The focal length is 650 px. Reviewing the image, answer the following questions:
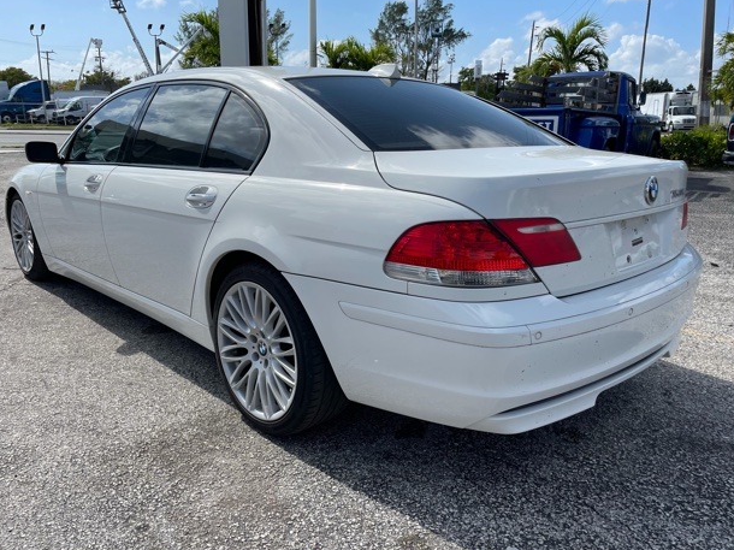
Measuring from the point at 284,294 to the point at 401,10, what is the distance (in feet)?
226

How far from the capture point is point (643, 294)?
2.46 meters

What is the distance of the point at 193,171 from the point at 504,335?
1.79 metres

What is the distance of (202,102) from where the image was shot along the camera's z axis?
3.21 meters

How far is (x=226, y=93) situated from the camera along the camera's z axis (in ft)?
10.2

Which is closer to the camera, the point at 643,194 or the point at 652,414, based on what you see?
the point at 643,194

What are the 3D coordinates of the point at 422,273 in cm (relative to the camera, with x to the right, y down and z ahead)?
(18, 0, 212)

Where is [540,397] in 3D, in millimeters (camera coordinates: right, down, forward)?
(577, 407, 2175)

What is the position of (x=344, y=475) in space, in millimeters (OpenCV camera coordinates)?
(-85, 770, 2505)

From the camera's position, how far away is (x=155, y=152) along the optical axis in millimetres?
3428

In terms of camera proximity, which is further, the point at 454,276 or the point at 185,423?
the point at 185,423

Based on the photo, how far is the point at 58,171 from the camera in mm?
4292

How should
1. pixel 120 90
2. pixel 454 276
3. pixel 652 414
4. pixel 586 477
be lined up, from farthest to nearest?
pixel 120 90 → pixel 652 414 → pixel 586 477 → pixel 454 276

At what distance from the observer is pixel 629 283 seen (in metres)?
2.47

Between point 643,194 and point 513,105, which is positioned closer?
point 643,194

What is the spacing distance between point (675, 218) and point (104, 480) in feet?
8.47

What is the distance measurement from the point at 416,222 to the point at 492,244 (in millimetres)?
255

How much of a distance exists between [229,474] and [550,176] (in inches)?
63.7

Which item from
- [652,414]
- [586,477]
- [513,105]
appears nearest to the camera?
[586,477]

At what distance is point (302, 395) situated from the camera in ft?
8.33

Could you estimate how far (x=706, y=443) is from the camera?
9.00 feet

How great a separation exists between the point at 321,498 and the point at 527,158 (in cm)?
149

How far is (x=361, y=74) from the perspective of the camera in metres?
3.43
